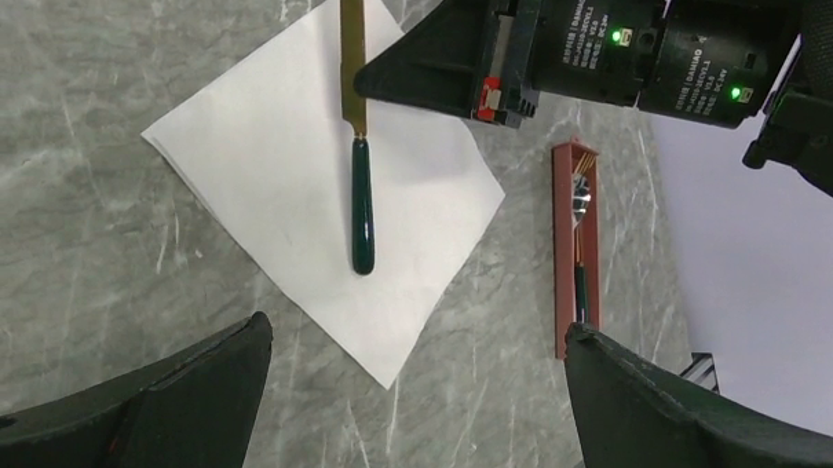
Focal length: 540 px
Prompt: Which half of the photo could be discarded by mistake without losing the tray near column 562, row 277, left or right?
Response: Left.

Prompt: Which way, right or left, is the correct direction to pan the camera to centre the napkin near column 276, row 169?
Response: Left.

